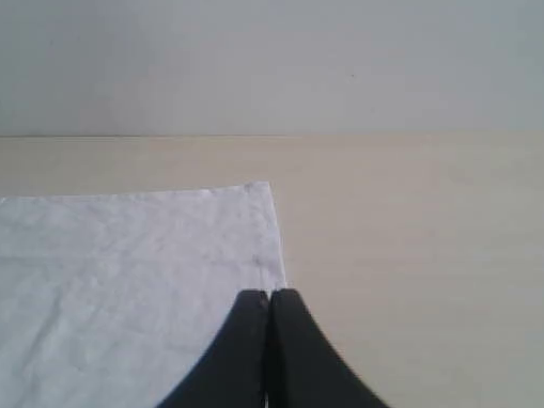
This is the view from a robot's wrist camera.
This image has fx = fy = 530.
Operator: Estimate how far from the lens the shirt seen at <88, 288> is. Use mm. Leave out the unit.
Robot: 410
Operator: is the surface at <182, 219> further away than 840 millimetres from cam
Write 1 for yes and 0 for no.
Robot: 0
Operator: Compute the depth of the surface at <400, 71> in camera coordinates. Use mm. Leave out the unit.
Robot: 619
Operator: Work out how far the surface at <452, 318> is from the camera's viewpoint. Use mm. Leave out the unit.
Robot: 383
